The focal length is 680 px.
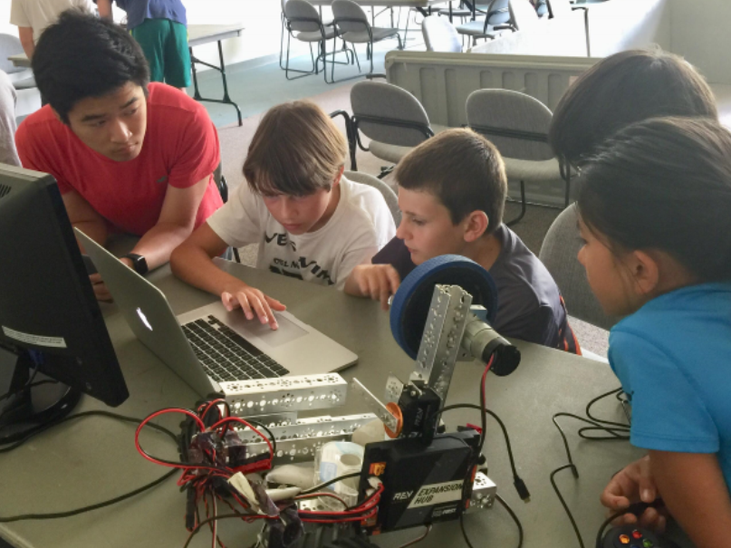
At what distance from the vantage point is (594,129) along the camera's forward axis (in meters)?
1.50

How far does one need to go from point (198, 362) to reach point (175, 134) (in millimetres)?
871

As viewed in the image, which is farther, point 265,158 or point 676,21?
point 676,21

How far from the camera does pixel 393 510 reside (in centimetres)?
73

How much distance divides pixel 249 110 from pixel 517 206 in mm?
2968

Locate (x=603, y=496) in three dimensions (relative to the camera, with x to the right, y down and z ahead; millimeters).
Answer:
(285, 267, 828)

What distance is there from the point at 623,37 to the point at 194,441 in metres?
4.03

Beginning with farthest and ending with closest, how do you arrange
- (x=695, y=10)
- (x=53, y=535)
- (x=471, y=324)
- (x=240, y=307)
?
(x=695, y=10) → (x=240, y=307) → (x=53, y=535) → (x=471, y=324)

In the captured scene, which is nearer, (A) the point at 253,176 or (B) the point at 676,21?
(A) the point at 253,176

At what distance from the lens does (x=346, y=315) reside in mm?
1275

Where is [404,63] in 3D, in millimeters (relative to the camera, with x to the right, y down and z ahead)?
(181, -984, 3189)

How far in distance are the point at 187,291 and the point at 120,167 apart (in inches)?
17.1

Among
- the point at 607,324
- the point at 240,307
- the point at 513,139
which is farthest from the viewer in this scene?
the point at 513,139

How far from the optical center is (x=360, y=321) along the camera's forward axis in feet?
4.12

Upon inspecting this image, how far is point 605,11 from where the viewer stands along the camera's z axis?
386 cm

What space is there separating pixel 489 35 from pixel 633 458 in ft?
19.1

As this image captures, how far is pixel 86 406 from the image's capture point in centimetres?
105

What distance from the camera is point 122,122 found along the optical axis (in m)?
1.44

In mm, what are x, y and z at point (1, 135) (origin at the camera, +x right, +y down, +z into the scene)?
(-1097, -418, 1997)

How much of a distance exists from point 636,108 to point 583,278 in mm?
378

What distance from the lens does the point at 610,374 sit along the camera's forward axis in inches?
42.0

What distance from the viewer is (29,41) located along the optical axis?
13.6 feet

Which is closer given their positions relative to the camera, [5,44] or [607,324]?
[607,324]
